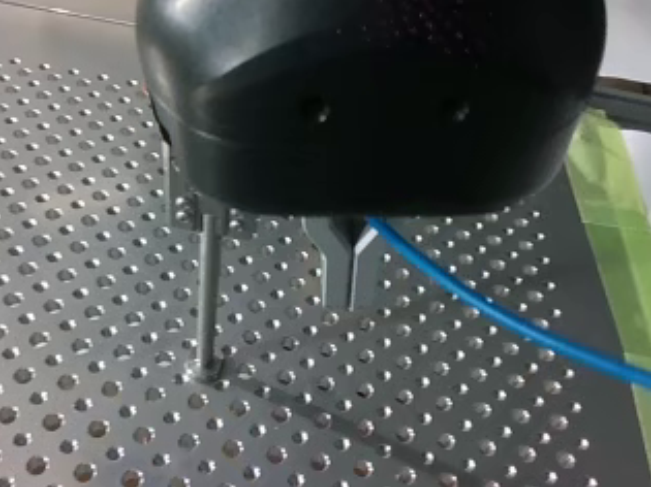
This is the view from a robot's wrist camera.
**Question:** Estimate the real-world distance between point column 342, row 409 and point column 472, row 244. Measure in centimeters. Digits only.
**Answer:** 14.5

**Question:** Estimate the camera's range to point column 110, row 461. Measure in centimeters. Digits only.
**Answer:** 26.7

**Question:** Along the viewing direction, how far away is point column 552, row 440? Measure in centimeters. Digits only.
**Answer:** 31.2

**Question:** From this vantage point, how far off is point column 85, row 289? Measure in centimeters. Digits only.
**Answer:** 32.2

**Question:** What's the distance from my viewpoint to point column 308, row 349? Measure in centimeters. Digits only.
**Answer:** 32.1

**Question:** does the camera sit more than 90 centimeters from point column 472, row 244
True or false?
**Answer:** False.

